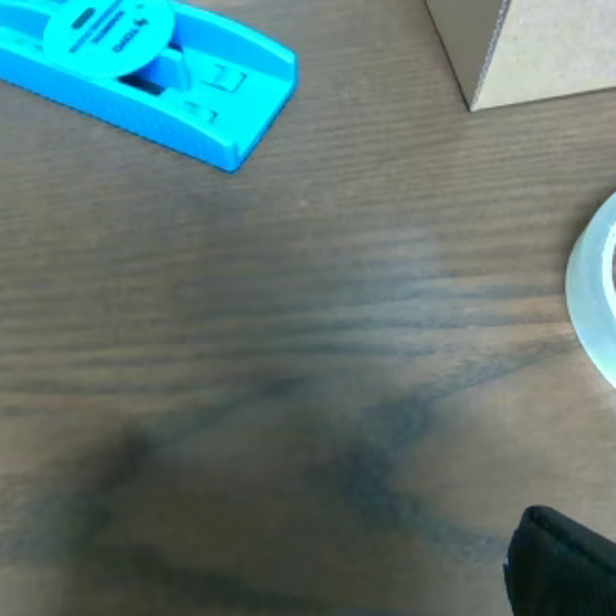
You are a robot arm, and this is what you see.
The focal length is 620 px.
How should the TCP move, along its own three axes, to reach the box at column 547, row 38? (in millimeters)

Shift 115mm to the right, 67mm up and 164mm forward.

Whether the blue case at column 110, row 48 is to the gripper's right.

no

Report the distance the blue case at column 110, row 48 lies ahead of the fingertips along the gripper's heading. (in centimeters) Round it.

19cm along the approach axis.

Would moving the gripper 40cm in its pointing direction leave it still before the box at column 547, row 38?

no

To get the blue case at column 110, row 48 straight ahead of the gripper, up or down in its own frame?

You'd move up.

